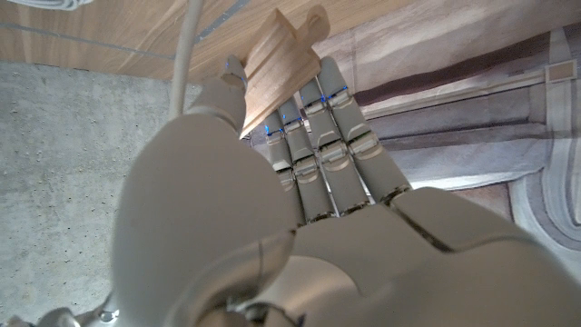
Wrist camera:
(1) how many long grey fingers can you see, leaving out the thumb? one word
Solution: Four
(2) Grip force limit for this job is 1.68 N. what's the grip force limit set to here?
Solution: The grip force limit is 1.68 N.
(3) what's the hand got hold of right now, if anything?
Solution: It's holding a light brown wooden piece between its thumb and fingertips.
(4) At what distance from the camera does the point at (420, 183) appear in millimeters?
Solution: 424 mm
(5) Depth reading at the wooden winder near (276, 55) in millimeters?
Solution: 113 mm
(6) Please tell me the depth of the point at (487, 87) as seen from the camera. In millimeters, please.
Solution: 346 mm
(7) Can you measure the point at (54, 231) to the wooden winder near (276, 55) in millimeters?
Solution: 815 mm
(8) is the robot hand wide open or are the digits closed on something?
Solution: The thumb and fingers are closed in a pinch.
